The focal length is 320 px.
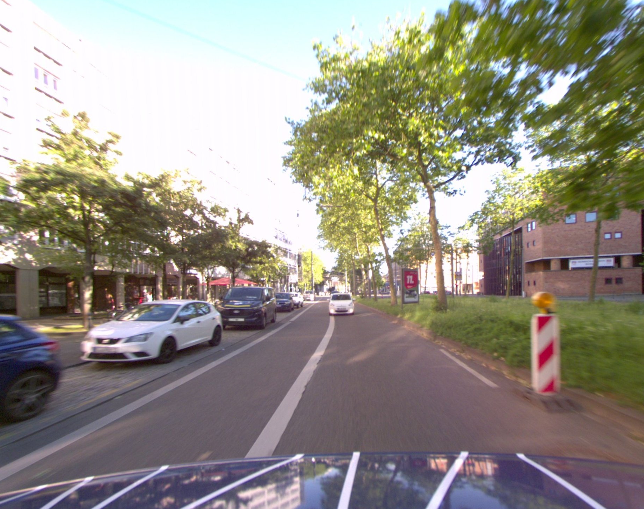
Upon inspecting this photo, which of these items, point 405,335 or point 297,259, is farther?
point 297,259

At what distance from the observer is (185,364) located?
802 centimetres

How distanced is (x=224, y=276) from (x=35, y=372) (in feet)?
137

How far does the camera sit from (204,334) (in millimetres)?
9185

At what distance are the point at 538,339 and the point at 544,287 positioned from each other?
5327 centimetres

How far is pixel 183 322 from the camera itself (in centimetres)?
813

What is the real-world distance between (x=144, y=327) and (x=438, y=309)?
10365mm

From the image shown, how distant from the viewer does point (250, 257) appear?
27.1 meters

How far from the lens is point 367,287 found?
4508cm

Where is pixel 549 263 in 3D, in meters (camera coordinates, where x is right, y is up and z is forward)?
(39.14, -1.56, 51.05)

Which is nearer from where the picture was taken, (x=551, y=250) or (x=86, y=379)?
(x=86, y=379)

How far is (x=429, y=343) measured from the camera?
897cm

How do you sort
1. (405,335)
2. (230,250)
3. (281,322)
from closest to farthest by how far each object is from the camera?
(405,335) < (281,322) < (230,250)

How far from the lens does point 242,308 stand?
13587mm

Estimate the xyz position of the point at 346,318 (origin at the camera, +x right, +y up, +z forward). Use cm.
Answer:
(153, -390, 1897)

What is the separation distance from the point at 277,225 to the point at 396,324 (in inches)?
2093

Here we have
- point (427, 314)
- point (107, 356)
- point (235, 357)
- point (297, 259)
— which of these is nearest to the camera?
point (107, 356)

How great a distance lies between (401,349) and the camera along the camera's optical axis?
8.31m

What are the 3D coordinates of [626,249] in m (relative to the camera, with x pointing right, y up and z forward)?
(43.45, 0.80, 41.34)

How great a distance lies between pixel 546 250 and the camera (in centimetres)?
4642

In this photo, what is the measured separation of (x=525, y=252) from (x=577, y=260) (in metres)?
9.41

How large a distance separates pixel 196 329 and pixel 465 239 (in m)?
38.3
